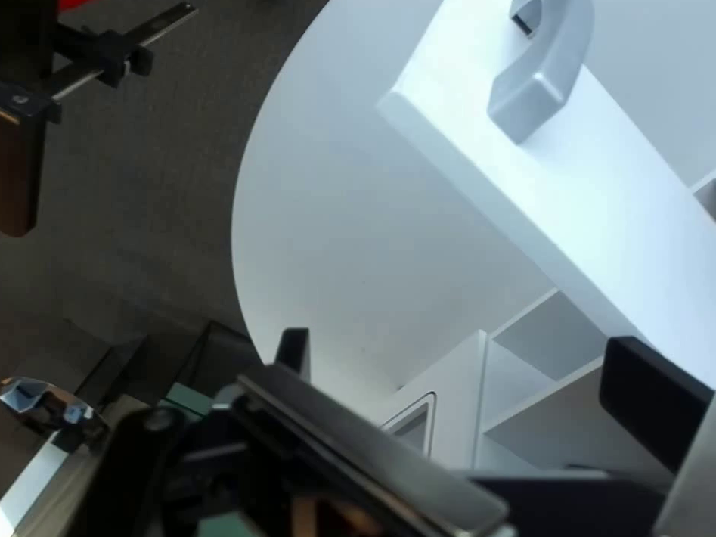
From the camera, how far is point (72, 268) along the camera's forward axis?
6.758 ft

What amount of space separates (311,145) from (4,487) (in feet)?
14.285

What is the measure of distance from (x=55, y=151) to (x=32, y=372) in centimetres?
95.9

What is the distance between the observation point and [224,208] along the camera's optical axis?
167.9 centimetres

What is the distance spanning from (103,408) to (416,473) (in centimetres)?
250.5

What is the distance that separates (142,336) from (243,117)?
1.179 m

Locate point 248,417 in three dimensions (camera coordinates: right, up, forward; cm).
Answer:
(-2.1, -2.9, 10.7)

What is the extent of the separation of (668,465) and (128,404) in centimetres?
263.5

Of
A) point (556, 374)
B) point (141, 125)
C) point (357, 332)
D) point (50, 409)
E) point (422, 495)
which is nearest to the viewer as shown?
point (422, 495)

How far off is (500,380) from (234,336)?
1.685m

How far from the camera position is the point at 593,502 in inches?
3.48

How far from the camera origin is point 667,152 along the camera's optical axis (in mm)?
476

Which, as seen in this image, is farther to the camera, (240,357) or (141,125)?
(240,357)

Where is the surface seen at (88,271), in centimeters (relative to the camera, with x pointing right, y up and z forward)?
(-99.6, -1.3, 205.0)

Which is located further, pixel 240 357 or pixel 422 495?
pixel 240 357

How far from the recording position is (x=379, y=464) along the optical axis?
0.085 m

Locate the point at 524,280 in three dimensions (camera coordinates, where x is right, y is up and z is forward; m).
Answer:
(0.180, -0.013, 0.600)

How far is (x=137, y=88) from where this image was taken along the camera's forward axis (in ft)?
4.850

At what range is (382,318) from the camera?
69.2cm

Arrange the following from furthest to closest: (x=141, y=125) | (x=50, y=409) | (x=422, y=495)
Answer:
(x=50, y=409), (x=141, y=125), (x=422, y=495)

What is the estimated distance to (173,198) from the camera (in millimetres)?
1701

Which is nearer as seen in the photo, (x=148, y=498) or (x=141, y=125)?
(x=148, y=498)

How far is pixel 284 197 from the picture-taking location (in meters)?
0.610
